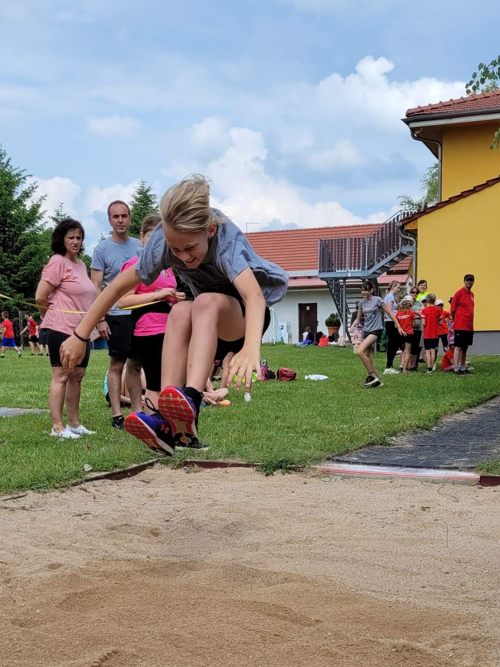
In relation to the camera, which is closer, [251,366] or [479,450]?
[251,366]

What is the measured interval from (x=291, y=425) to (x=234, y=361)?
4.68 m

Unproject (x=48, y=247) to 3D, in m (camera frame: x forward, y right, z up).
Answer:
(46.17, -12.40, 5.28)

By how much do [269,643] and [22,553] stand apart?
1.57m

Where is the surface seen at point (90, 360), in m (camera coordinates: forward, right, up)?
(23.77, -5.03, -0.85)

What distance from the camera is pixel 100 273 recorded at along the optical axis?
7.58 m

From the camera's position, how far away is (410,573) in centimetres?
354

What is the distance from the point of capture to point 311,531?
422 cm

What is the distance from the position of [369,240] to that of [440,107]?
6.10m

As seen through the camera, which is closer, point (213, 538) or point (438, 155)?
point (213, 538)

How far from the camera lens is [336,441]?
687 cm

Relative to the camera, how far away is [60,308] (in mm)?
7159

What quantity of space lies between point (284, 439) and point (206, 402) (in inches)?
124

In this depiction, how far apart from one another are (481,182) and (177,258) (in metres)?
22.0

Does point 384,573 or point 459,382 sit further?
point 459,382

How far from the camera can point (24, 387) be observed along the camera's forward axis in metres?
13.6

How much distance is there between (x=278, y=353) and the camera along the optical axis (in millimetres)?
26310

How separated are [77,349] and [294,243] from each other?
44.8 m

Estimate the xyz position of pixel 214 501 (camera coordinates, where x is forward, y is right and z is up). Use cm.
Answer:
(490, -23, -109)

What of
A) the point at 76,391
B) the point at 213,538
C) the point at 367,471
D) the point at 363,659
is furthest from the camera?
the point at 76,391

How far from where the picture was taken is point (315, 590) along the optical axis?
332 cm

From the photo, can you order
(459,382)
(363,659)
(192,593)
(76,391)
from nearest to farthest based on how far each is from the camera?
(363,659)
(192,593)
(76,391)
(459,382)

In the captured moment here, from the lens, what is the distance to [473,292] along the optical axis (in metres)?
21.5
